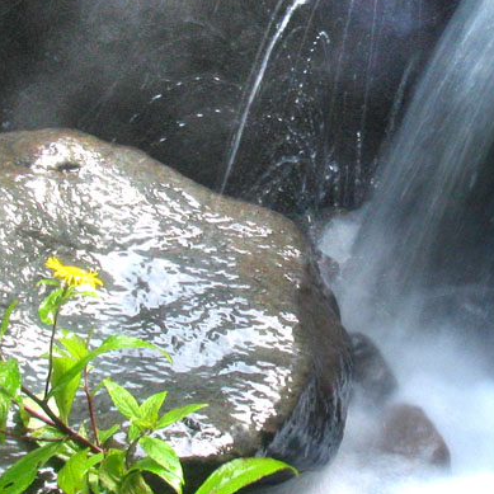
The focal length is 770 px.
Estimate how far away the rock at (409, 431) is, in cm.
331.8
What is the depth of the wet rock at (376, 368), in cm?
372.5
